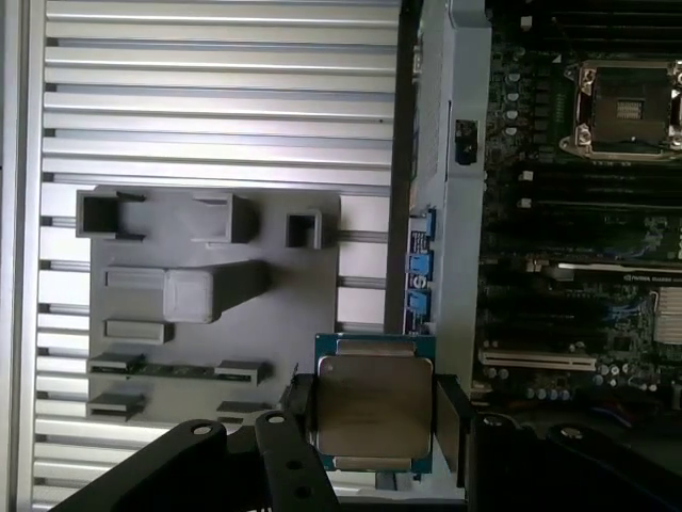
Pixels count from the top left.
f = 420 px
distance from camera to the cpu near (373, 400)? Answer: 15.7 centimeters
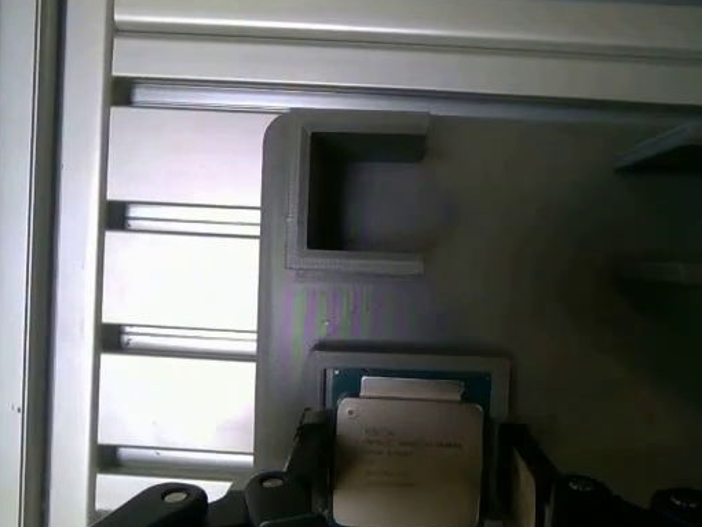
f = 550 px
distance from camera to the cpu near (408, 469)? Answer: 15.3 centimeters
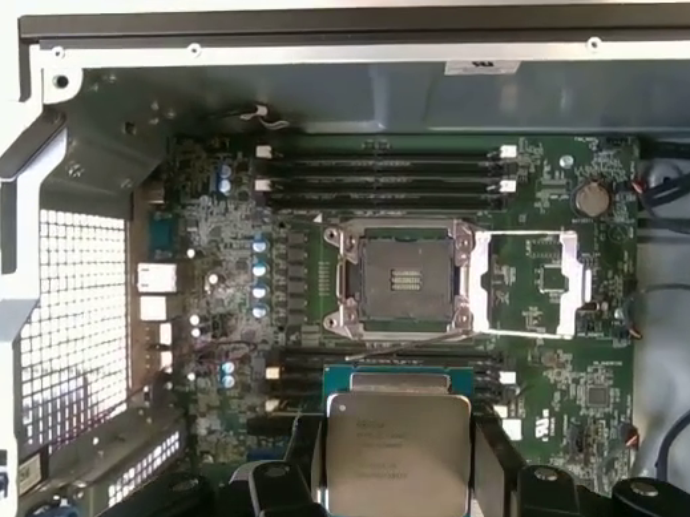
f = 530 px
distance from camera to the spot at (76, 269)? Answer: 26.0 centimeters
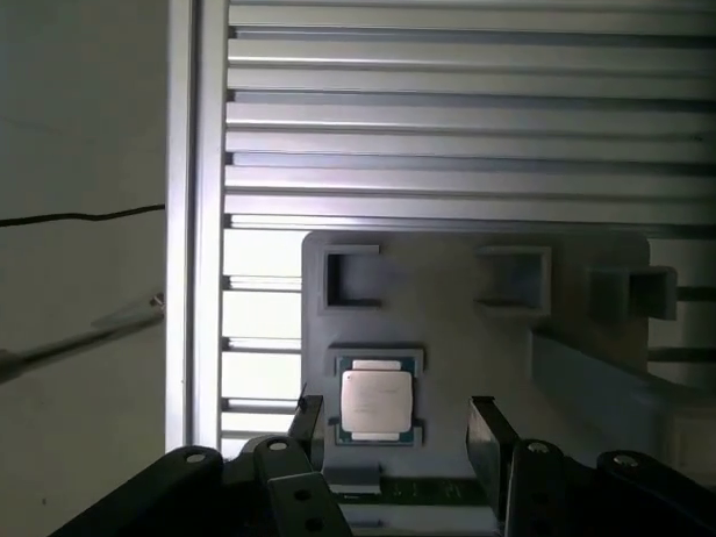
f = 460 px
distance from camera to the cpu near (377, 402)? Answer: 27.3 centimeters
